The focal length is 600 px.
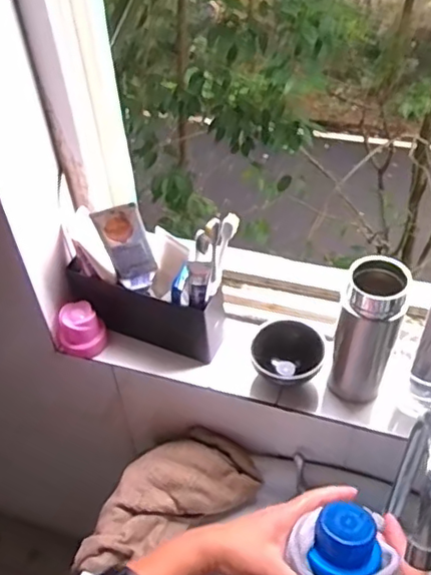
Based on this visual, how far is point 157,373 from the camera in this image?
0.74 metres

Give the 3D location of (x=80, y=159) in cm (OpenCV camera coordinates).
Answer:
(-15.5, -14.7, 69.2)

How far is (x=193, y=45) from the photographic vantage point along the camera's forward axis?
2.44 m

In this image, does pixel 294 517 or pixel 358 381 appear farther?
pixel 358 381

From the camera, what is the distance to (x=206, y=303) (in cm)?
67.6

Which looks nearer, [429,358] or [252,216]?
[429,358]

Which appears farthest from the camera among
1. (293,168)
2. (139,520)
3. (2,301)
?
(293,168)

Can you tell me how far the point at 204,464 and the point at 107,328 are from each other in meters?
0.21

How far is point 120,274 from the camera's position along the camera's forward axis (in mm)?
710

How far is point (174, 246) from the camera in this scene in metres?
0.68

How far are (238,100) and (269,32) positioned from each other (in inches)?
12.23

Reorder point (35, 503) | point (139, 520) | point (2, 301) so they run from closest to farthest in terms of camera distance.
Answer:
point (139, 520)
point (2, 301)
point (35, 503)

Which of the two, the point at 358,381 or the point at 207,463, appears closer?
the point at 358,381

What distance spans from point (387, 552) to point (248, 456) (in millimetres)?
275

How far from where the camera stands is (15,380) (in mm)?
1677

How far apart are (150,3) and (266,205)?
964mm

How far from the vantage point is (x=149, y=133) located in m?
2.65

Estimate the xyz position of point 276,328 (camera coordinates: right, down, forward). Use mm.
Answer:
(72, 48, 713)

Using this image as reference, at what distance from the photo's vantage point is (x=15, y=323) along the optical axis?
63.85 inches

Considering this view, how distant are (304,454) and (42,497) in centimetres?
133.8

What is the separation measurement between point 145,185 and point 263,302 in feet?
6.71

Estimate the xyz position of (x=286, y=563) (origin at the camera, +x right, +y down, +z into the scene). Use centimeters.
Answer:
(5.9, 23.1, 49.2)

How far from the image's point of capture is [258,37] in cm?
239.5
